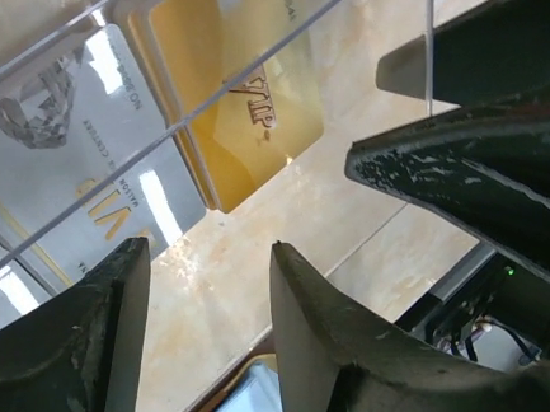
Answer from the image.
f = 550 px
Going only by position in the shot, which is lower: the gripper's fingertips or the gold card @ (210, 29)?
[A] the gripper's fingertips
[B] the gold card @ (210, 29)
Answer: [A] the gripper's fingertips
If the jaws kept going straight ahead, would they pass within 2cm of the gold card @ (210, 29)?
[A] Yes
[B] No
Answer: [B] No
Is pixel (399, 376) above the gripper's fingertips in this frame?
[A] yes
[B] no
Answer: [B] no
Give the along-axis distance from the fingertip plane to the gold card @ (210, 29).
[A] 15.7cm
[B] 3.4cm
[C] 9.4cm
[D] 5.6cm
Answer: [D] 5.6cm
